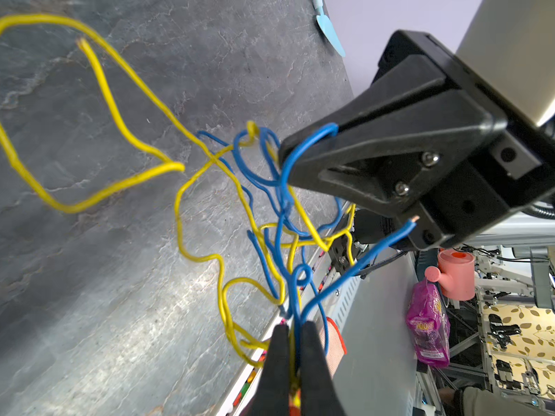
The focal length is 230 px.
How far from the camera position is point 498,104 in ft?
0.31

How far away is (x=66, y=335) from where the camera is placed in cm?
14.5

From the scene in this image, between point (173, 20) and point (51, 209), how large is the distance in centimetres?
18.7

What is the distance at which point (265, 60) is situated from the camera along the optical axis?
0.32m

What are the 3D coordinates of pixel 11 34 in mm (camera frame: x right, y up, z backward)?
(-155, 95, -144)

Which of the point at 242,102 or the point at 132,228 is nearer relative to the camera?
the point at 132,228

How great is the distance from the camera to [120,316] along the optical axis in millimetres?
165

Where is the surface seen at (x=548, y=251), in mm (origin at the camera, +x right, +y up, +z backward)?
(651, -97, -527)

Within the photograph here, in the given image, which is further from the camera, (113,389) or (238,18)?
(238,18)

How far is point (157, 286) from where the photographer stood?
0.602 feet

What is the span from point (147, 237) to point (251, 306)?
12.0 cm

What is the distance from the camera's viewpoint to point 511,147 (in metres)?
0.09

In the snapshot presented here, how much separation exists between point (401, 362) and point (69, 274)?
0.64 metres

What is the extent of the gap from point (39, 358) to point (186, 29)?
26.3cm

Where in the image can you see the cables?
(282, 205)

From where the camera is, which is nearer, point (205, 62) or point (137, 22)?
point (137, 22)

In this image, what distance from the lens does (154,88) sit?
0.20 metres

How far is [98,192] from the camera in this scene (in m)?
0.16
